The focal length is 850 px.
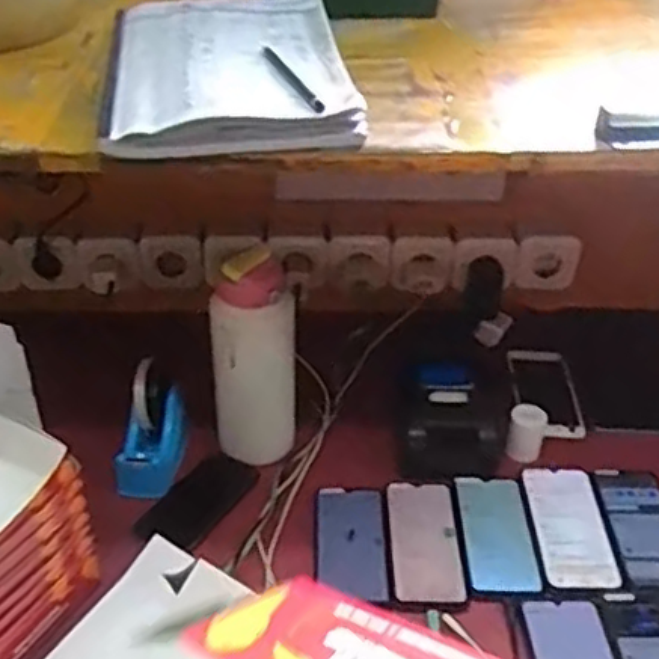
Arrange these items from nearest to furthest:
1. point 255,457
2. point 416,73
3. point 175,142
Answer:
1. point 175,142
2. point 416,73
3. point 255,457

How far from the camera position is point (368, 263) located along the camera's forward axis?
3.675 ft

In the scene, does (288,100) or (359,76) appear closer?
(288,100)

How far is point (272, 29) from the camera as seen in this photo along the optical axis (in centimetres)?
82.5

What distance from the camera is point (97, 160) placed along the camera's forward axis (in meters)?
0.68

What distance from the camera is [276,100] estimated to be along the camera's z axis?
0.68 meters

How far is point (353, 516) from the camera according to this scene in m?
0.91

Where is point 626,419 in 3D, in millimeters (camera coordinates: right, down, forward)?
(375, 115, 1093)

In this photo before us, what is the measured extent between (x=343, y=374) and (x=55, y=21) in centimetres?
51.5

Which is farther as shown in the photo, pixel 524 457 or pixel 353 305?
pixel 353 305

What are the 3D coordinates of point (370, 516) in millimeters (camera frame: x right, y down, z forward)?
(44, 201, 912)

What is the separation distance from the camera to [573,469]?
0.98m

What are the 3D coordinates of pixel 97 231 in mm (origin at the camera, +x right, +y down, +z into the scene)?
(-297, -125, 1083)

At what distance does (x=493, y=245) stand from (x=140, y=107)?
1.895ft

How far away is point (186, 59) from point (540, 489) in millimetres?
583

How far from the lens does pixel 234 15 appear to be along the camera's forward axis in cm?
84.0

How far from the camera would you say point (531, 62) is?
32.43 inches

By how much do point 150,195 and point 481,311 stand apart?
0.46 metres

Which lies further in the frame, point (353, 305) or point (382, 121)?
point (353, 305)

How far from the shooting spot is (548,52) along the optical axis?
0.84 meters

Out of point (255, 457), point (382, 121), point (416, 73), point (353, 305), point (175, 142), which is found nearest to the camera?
point (175, 142)

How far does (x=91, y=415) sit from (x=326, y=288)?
387mm

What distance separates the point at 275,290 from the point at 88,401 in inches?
17.51
